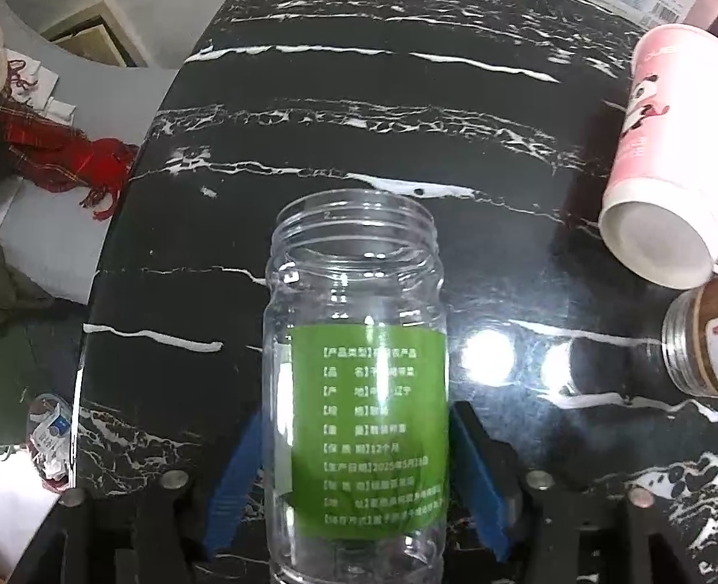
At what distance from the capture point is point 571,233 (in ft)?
0.528

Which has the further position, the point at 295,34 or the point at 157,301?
the point at 295,34

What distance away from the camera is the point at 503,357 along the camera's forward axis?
0.489 feet

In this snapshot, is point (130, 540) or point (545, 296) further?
point (545, 296)

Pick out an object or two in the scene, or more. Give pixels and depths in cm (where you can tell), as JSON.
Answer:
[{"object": "pink paper cup", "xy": [672, 161]}, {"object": "table", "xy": [365, 101], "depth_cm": 18.5}, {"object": "green label", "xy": [358, 402], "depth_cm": 8.9}]

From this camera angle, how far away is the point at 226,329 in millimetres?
159

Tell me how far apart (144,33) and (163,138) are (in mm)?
707

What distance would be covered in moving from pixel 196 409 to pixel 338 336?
0.099 metres

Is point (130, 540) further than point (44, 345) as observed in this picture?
No

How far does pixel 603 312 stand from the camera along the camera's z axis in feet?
0.494

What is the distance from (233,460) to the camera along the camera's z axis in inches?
3.28

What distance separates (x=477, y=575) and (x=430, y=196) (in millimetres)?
179

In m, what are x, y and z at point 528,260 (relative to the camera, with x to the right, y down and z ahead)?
(0.078, -0.015, 0.159)

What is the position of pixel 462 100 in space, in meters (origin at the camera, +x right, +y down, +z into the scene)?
(0.058, -0.108, 0.183)

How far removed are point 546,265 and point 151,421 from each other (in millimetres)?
202

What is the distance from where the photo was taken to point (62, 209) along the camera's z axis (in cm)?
50.4

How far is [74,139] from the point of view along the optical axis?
50.4 cm

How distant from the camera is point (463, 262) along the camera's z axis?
16.0cm
